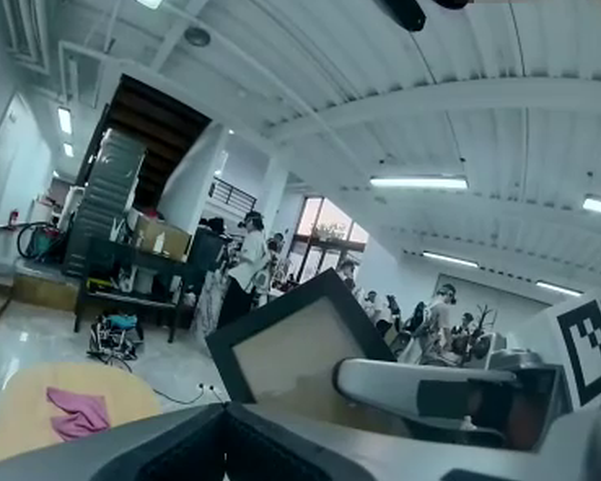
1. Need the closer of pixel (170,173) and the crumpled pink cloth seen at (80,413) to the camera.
crumpled pink cloth seen at (80,413)
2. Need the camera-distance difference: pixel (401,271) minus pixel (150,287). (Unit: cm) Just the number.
392
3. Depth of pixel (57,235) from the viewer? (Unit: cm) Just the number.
204
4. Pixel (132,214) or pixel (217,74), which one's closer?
pixel (217,74)
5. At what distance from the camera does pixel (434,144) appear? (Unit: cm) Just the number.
272
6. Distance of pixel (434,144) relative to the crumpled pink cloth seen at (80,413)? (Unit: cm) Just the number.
345
